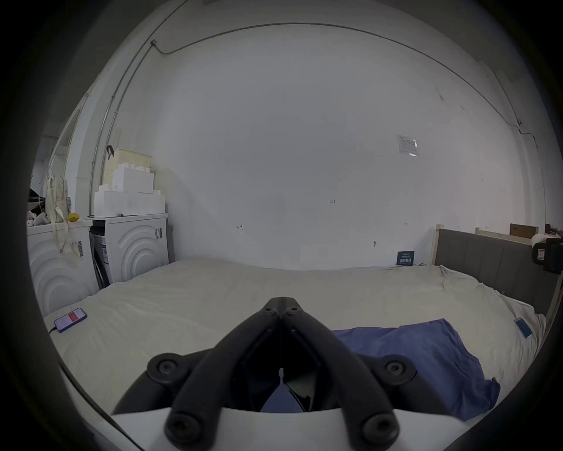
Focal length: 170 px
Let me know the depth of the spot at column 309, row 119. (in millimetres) 1040 millimetres
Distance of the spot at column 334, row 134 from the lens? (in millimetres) 1040 millimetres
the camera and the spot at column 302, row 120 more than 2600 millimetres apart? No
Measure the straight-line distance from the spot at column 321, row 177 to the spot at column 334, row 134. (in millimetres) 346 millimetres
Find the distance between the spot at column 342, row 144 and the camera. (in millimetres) 1043 millimetres
